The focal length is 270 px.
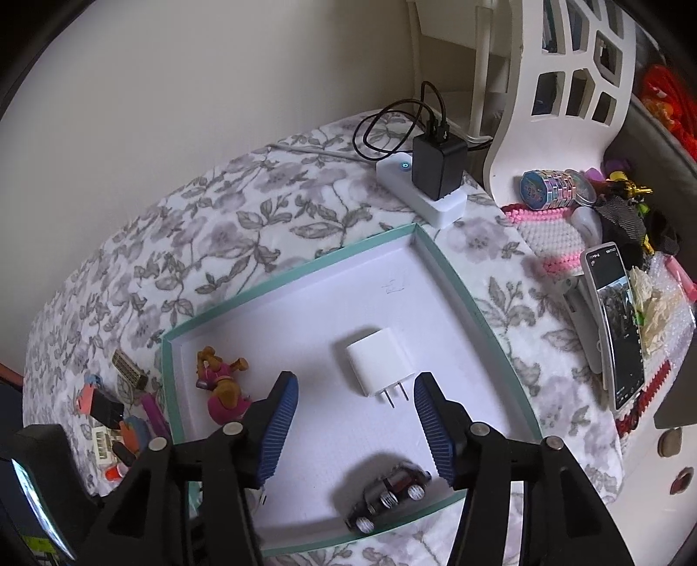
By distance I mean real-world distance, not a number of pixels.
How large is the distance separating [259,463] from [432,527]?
7.48 inches

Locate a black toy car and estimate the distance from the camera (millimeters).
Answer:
(388, 496), 153 millimeters

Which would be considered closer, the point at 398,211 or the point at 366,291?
the point at 366,291

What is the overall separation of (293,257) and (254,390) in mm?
148

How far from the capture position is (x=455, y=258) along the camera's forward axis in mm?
263

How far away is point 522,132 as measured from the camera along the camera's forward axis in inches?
8.72

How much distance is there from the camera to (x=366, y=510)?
6.01 inches

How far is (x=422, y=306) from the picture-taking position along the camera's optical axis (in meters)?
0.243

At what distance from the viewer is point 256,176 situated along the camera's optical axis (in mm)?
370

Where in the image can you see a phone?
(619, 322)

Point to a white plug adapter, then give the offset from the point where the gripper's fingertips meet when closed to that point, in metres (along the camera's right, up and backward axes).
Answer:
(379, 362), offset (0.019, -0.005, -0.071)

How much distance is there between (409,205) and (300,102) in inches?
12.78

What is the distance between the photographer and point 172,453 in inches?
2.40

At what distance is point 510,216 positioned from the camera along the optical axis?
0.951 feet

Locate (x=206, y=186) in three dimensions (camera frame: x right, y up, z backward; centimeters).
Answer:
(-25.9, 21.4, -38.8)

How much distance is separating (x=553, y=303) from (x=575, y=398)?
0.336 ft

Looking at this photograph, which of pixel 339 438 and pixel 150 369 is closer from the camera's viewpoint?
pixel 339 438

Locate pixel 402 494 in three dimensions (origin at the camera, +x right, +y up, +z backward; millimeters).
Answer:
(34, -130, -152)

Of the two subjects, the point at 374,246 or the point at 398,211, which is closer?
the point at 374,246

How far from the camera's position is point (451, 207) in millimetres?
261

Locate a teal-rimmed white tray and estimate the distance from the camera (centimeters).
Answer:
[458,283], 22.3 centimeters
